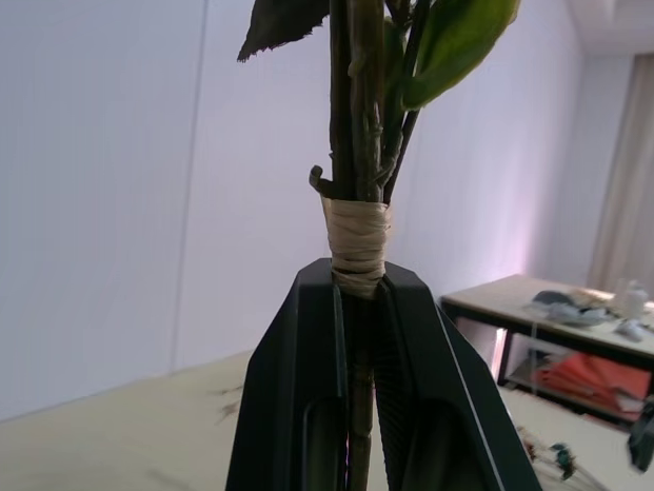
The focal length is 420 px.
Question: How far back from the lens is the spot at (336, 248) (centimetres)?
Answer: Approximately 8.2 centimetres.

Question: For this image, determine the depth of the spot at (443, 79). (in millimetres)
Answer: It's roughly 78 millimetres from the lens.

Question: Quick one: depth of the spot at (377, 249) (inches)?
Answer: 3.2 inches from the camera.

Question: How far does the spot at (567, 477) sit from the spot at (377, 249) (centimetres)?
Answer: About 66.0 centimetres apart.

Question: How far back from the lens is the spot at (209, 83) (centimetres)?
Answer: The depth is 60.7 centimetres.

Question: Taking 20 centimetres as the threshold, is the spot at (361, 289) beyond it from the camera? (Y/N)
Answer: N

